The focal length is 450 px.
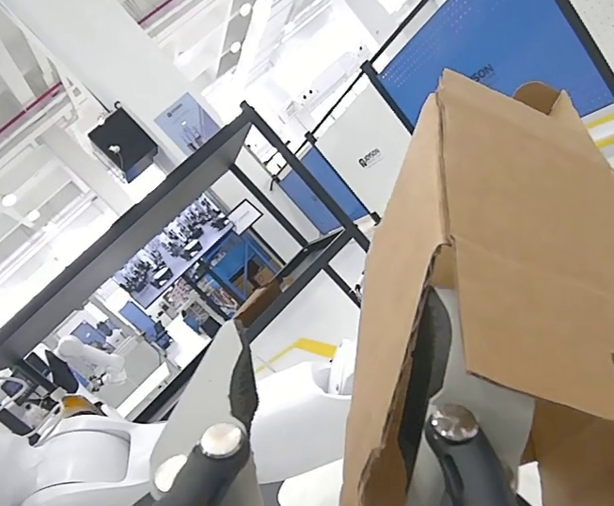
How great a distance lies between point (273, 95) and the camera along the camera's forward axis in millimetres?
5178

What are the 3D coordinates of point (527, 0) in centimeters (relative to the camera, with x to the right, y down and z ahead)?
(84.3, -96.5, 173.7)

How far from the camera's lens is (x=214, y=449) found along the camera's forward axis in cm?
8.1

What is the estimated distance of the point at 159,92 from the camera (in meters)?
3.648

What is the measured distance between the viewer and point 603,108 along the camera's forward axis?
179.5 centimetres

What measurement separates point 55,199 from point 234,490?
5.907m

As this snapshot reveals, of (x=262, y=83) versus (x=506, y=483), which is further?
(x=262, y=83)

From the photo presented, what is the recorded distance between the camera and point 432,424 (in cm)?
7.9

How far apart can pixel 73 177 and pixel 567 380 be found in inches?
236.25

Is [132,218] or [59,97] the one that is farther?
[59,97]

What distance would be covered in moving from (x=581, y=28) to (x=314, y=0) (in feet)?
14.640

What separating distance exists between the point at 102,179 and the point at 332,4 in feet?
10.394

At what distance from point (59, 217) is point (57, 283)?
194.90 inches

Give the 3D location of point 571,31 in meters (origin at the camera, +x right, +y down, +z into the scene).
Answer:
(0.995, -0.836, 1.687)

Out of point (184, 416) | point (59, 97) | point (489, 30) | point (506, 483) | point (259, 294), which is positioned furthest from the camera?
point (59, 97)

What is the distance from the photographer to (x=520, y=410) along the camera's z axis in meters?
0.082

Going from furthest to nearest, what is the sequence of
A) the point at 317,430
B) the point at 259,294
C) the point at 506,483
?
the point at 259,294 → the point at 317,430 → the point at 506,483

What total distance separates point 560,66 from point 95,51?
3.213 meters

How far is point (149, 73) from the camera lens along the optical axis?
143.89 inches

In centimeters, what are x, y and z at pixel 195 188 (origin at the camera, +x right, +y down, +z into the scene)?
(-24.8, -13.2, 105.9)

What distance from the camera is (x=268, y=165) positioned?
4.108 meters

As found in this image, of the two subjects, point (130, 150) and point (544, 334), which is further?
point (130, 150)

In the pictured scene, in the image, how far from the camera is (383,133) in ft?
9.515
